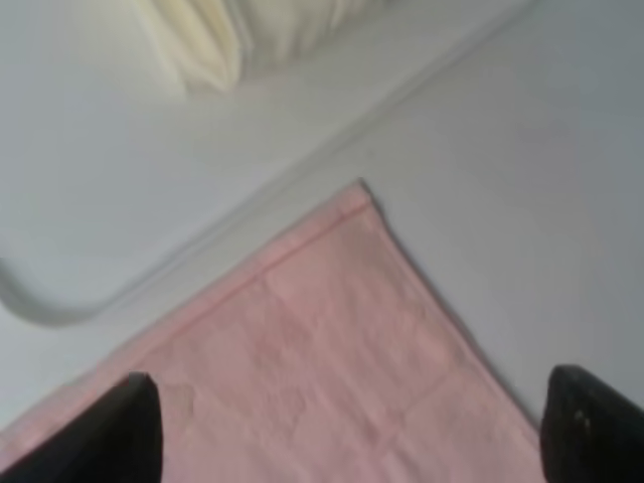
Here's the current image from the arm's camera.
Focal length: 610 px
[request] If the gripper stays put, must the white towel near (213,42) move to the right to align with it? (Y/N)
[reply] Y.
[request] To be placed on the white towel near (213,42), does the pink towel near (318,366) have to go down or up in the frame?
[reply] Up.
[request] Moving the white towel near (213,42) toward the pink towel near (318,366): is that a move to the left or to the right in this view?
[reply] Right.
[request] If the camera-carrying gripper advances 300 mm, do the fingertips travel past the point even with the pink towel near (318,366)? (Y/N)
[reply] Y.
